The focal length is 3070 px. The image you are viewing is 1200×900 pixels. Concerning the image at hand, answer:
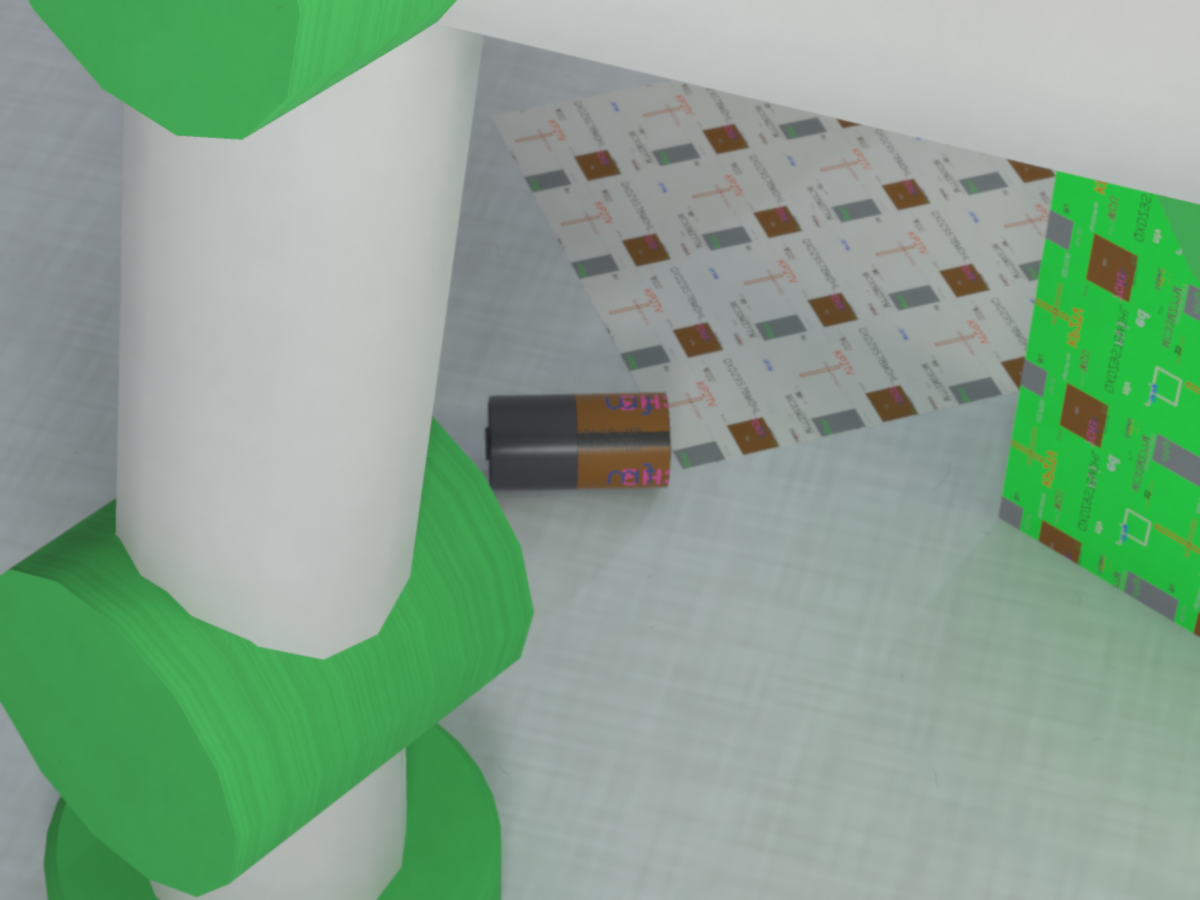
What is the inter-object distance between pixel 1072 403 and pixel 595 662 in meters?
0.176

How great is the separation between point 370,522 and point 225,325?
8.5 cm

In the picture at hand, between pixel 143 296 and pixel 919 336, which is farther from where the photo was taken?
pixel 919 336

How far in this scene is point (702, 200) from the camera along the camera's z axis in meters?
1.171

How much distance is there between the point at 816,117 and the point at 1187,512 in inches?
11.42

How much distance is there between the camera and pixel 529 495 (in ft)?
3.456

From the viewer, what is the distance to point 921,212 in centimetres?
117.0

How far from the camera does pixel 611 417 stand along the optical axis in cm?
103.6

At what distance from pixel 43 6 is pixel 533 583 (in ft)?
1.383

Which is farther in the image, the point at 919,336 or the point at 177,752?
the point at 919,336

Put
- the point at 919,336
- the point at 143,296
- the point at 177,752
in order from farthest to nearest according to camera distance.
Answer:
the point at 919,336, the point at 177,752, the point at 143,296

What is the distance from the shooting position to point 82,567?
0.781 meters

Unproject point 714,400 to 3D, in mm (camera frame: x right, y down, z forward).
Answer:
(41, -18, 1090)

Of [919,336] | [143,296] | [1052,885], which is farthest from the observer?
[919,336]

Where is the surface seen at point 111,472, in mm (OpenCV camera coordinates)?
(-168, 8, 1056)

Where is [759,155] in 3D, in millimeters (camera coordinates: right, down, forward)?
(62, -114, 1192)

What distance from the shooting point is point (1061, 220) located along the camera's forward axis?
0.956m

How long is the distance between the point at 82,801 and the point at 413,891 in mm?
104

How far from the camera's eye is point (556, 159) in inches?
46.73

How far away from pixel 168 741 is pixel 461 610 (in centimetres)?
8.8

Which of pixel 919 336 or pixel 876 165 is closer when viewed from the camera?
pixel 919 336

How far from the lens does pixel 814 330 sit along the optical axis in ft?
3.672

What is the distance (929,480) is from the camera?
106.4 centimetres
